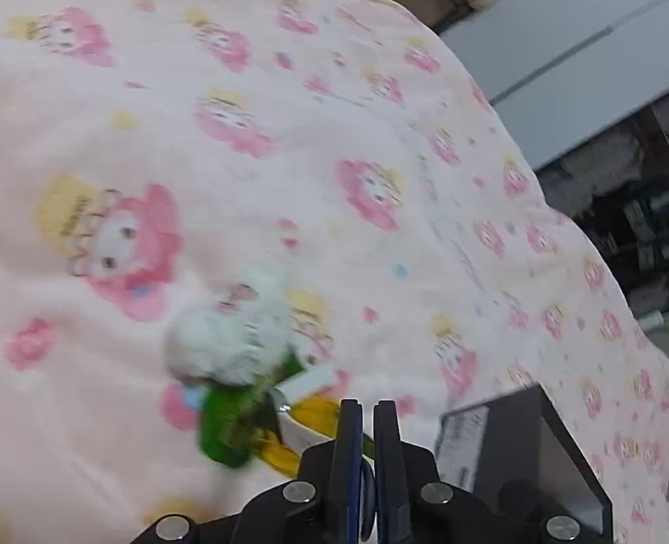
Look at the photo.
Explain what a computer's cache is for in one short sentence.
A cache keeps frequently used data close at hand so it can be accessed faster.
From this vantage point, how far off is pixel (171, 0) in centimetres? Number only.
34.0
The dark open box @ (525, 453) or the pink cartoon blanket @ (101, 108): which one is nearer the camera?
pink cartoon blanket
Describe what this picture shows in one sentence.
A black robot gripper reaches toward a small plush toy with a white fluffy head and a green and yellow body, lying on pink cartoon-print fabric beside a dark box-like object.
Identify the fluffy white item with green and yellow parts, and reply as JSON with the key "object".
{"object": "plush toy"}
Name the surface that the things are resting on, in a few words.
Pale pink cartoon-print bedding
